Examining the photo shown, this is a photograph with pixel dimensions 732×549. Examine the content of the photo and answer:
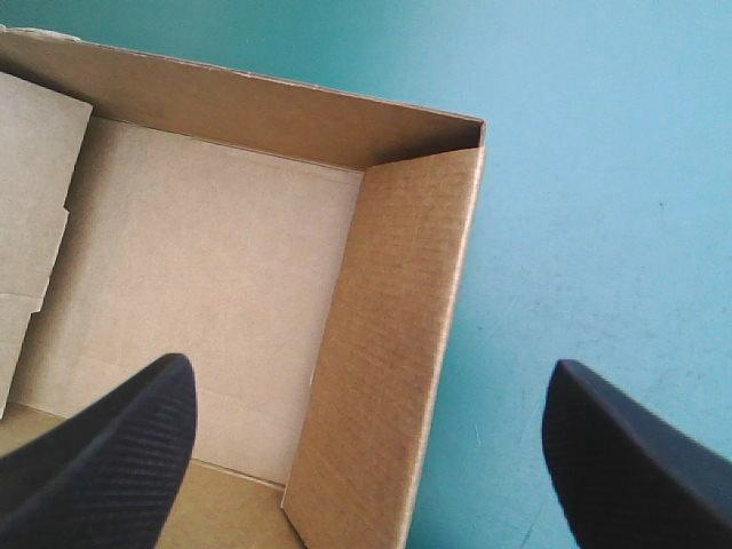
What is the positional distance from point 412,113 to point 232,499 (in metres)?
0.210

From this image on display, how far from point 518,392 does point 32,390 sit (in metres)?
0.280

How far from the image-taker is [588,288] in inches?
11.98

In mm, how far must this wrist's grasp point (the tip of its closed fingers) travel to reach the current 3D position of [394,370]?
104

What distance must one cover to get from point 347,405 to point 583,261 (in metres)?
0.150

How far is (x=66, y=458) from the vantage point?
79 mm

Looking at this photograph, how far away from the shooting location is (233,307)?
12.94 inches

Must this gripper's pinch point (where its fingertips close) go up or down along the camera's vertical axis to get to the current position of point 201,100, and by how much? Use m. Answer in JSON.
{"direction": "up", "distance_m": 0.102}

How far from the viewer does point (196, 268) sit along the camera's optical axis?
0.335 metres

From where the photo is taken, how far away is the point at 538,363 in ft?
0.992

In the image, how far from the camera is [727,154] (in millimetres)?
305

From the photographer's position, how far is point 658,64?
1.039 feet

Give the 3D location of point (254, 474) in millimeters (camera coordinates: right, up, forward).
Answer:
(-61, -125, 314)

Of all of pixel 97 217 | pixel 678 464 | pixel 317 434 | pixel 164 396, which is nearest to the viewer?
pixel 678 464

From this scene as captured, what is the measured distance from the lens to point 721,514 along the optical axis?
0.067 m

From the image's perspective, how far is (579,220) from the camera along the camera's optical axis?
0.310m

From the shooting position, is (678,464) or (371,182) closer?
(678,464)

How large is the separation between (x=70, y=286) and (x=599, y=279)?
12.04 inches

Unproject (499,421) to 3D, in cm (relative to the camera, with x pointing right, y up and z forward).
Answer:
(7.1, -9.2, 30.1)

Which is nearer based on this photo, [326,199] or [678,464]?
[678,464]

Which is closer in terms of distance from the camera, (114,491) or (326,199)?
(114,491)

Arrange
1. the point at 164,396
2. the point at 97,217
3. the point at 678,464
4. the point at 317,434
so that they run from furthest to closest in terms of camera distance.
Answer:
the point at 97,217 → the point at 317,434 → the point at 164,396 → the point at 678,464

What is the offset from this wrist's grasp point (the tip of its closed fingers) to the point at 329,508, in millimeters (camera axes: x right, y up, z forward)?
(-16, -79, 119)

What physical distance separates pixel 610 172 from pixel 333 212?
6.10 inches

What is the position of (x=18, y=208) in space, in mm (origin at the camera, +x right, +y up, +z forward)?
(-175, 20, 289)

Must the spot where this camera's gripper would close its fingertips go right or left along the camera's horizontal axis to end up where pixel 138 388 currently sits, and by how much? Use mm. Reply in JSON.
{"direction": "left", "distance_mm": 41}

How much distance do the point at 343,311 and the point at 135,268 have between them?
0.135 m
